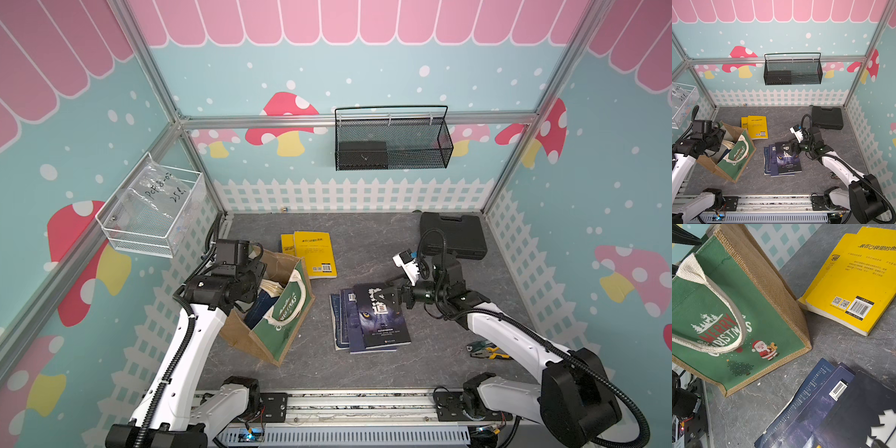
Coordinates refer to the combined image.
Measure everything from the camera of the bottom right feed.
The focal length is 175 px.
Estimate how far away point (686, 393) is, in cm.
45.2
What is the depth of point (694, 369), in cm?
37.4
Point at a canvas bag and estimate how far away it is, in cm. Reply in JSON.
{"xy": [676, 311], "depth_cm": 27.3}
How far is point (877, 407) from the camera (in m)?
0.204
